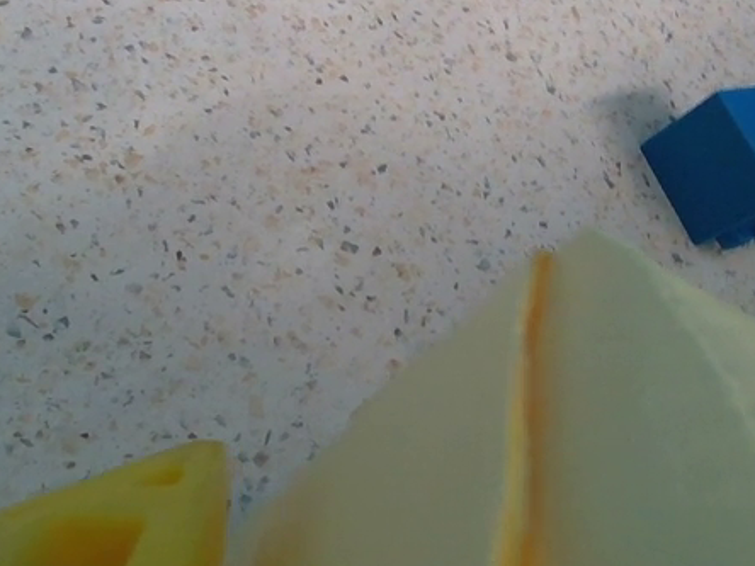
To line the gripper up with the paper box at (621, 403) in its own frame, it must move 3.1 cm up.
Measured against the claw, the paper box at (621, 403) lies right.
